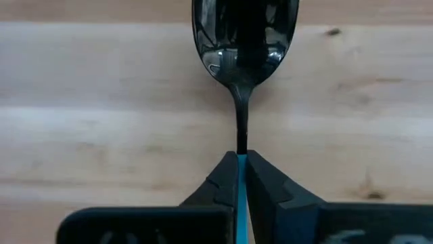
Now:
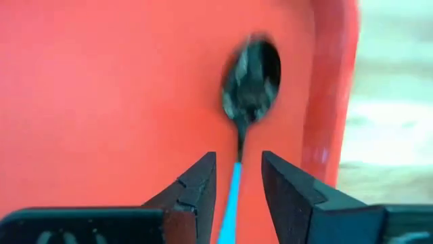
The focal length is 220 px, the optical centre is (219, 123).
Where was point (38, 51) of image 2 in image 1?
out of view
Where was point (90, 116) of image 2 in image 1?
out of view
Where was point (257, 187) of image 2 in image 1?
out of view
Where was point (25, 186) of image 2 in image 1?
out of view
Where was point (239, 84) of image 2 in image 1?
out of view
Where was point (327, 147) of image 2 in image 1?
out of view
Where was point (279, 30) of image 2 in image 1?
out of view
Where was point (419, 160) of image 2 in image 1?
out of view
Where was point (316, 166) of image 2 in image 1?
out of view
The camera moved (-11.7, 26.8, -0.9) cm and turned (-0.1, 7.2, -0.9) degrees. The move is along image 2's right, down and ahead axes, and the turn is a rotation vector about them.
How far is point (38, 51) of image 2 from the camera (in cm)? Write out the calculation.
Same point in image 1: out of view, so can't triangulate
Estimated depth ~ 15.5 cm
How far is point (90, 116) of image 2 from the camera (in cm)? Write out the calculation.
Same point in image 1: out of view, so can't triangulate
Estimated depth ~ 16.3 cm
